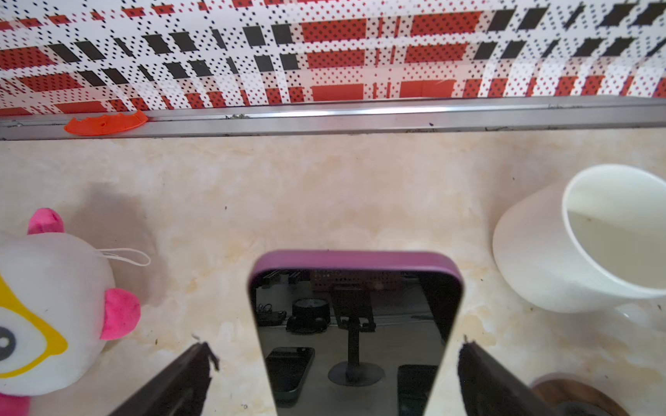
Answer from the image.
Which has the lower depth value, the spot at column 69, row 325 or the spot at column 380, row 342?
spot at column 380, row 342
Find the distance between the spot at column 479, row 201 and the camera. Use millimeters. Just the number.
266
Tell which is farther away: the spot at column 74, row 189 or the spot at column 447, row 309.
spot at column 74, row 189
